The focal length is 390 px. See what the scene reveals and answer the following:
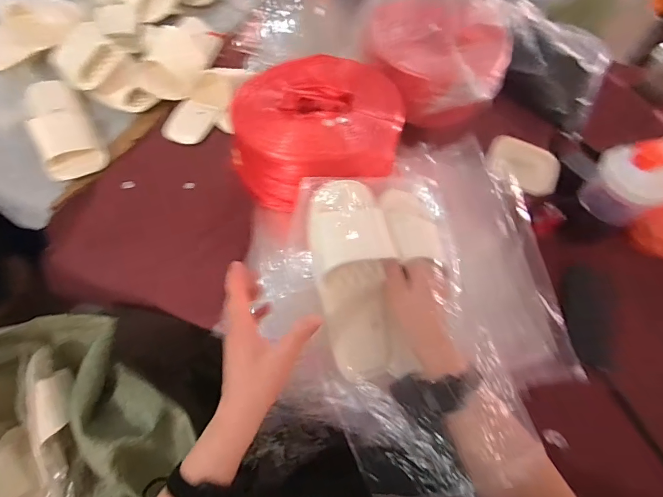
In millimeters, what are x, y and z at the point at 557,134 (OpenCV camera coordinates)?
(500, -254, 913)

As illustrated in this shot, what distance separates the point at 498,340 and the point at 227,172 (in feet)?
1.762

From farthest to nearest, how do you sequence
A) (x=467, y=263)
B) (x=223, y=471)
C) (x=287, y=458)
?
(x=467, y=263) > (x=287, y=458) > (x=223, y=471)

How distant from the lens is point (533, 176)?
722mm

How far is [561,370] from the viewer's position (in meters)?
0.512

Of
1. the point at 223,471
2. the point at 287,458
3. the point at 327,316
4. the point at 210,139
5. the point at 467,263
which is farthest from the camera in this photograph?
the point at 210,139

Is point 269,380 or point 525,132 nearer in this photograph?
point 269,380

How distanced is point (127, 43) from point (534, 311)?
89.0 cm

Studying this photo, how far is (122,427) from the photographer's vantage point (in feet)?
1.753

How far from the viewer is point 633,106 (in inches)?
43.64

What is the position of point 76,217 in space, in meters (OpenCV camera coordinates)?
(-0.444, -0.054, 0.648)

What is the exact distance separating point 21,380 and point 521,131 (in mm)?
1025

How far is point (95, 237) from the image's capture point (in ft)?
2.130

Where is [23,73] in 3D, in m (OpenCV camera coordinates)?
(-0.617, -0.350, 0.742)

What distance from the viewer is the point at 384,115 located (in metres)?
0.657

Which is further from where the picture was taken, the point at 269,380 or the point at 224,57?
the point at 224,57

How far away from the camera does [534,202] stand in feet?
2.349

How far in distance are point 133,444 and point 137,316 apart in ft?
0.923

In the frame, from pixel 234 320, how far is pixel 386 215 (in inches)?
10.00

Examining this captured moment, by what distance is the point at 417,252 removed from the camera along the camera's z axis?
1.683ft

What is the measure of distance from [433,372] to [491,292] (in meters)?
0.192

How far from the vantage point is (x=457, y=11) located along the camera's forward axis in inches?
31.12

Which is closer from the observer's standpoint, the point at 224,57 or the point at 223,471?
the point at 223,471
